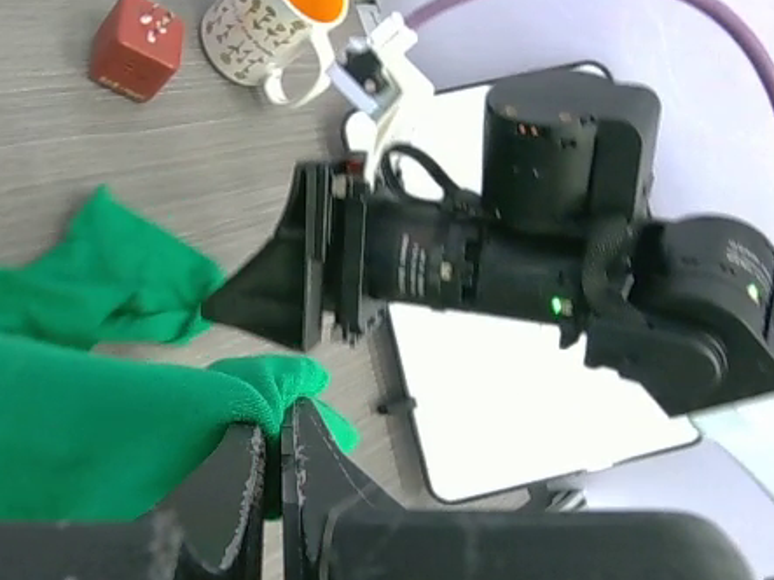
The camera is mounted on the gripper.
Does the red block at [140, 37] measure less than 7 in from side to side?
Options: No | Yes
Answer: Yes
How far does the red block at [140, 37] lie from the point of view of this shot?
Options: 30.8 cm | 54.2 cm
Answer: 54.2 cm
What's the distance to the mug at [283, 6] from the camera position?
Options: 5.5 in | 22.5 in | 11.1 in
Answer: 22.5 in
